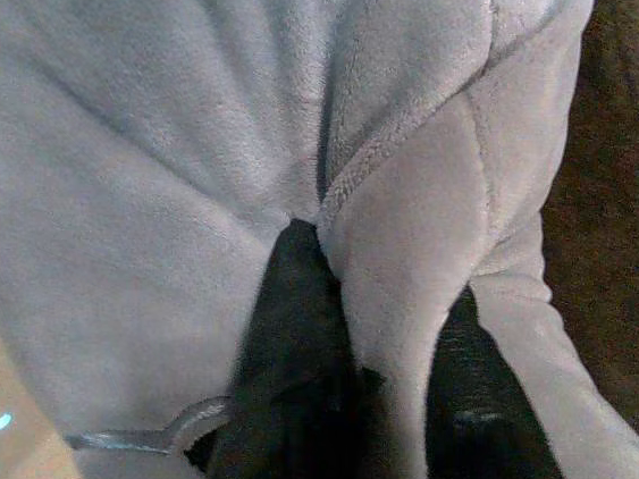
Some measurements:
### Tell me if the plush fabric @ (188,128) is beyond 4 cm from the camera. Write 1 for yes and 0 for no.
1

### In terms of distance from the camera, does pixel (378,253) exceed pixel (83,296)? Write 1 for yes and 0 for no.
0

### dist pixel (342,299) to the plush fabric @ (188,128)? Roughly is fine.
Somewhere around 4 cm.

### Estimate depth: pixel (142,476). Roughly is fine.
It's roughly 8 cm from the lens.

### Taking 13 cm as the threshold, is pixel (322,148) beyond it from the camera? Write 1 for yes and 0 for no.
0

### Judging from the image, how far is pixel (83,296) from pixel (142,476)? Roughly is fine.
I'd say 4 cm.

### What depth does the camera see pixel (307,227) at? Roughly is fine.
Somewhere near 9 cm.

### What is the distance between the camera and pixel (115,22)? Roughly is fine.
It's 8 cm away.

